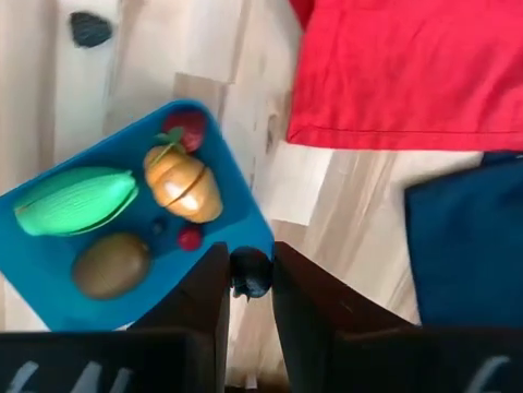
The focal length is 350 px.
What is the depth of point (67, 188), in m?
0.25
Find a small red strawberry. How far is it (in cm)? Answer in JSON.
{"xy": [187, 120], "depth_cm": 25.0}
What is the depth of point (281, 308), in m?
0.09
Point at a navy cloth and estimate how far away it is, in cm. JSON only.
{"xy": [483, 213], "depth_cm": 29.5}
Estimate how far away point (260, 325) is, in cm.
34.9
